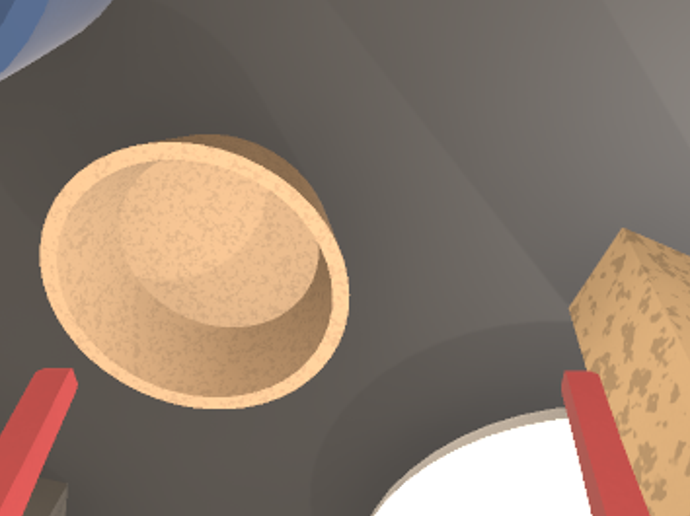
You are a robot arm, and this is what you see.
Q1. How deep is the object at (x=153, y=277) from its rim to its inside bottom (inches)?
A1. 0.8 in

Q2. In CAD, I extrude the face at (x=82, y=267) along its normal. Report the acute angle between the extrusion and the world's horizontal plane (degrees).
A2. 16 degrees

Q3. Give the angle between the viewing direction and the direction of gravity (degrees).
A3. 30 degrees

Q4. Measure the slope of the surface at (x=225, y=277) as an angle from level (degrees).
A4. 0 degrees

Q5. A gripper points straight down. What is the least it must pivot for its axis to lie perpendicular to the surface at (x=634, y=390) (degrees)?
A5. 90 degrees

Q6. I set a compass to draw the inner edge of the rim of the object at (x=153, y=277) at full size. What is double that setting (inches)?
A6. 2.3 in

